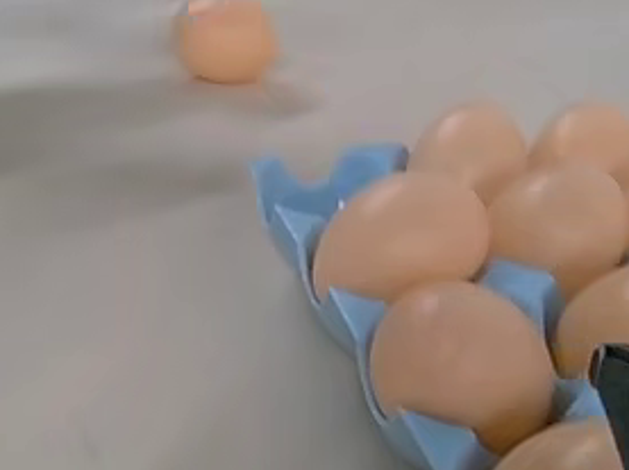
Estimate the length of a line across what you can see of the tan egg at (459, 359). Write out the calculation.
Real size ≈ 4.4 cm
Endpoints: (376, 329), (551, 392)
Size in the image = √((551 − 376)² + (392 − 329)²) = 186 px
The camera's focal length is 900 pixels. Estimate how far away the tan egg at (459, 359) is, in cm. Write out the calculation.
Depth = focal length × real size / size in the image = 900 × 4.4 / 186 = 21.3 cm
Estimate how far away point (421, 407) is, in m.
0.210
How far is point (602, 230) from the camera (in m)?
0.267
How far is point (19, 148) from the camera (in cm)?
37.9
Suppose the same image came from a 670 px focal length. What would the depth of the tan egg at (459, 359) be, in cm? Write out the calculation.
Depth = focal length × real size / size in the image = 670 × 4.4 / 186 = 15.8 cm
